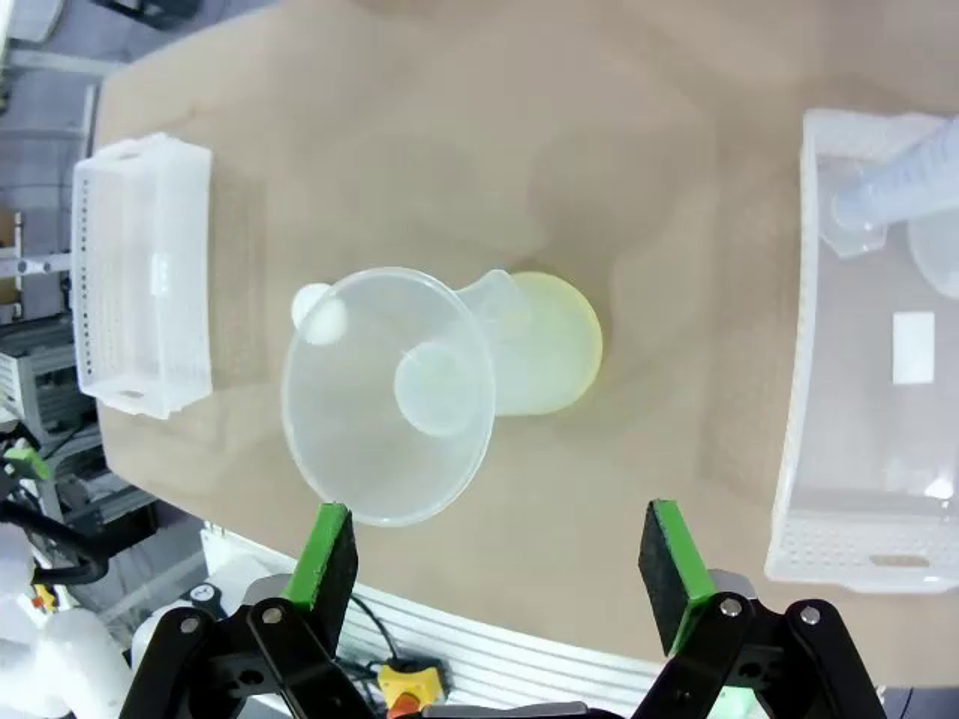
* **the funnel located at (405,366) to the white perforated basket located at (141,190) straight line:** 20.9 inches.
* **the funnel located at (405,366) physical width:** 3.3 inches.
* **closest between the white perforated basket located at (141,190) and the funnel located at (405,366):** The funnel.
